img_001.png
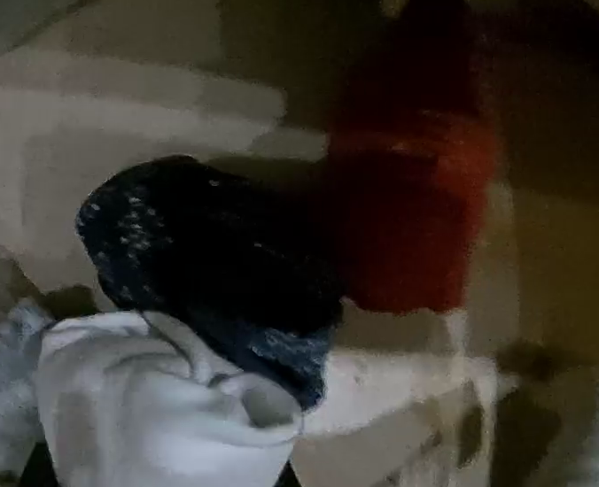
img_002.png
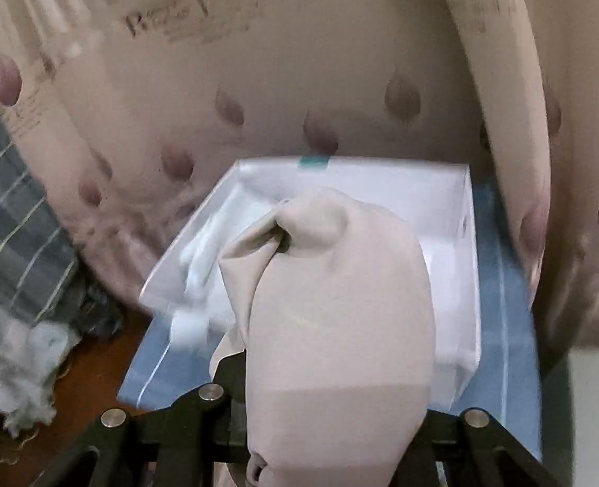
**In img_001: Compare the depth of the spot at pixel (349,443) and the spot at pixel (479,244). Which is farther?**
the spot at pixel (479,244)

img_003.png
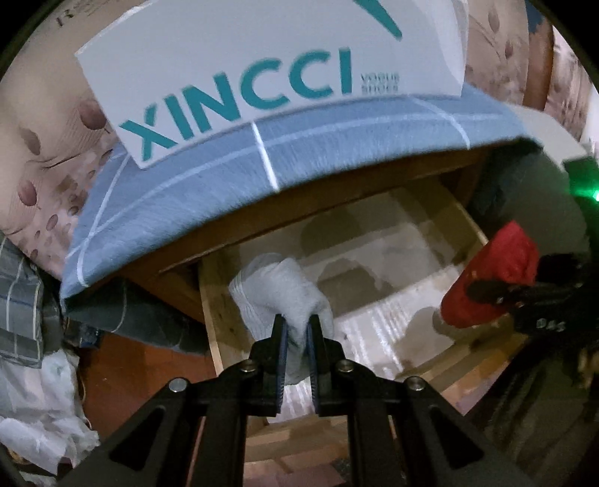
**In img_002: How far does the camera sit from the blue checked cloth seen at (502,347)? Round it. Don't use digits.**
twenty-nine centimetres

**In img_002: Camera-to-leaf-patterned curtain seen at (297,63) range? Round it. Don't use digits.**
forty-three centimetres

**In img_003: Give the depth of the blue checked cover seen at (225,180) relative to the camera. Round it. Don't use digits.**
ten centimetres

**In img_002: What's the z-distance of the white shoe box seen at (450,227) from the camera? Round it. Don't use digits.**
thirty-eight centimetres

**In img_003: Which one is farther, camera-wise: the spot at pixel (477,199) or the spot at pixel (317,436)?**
the spot at pixel (477,199)

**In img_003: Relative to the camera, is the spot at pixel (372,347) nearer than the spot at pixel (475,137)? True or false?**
false

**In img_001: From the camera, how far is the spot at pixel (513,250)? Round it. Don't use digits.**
twenty-five centimetres

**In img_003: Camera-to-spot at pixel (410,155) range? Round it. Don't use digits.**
ten centimetres

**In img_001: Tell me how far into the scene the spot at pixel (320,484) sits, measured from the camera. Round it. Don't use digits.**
eighteen centimetres

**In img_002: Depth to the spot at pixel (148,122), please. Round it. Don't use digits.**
fifty-four centimetres

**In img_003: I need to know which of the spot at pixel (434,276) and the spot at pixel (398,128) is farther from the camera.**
the spot at pixel (434,276)

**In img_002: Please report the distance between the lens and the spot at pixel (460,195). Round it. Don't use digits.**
thirty-five centimetres

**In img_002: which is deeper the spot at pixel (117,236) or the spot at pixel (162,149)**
the spot at pixel (117,236)

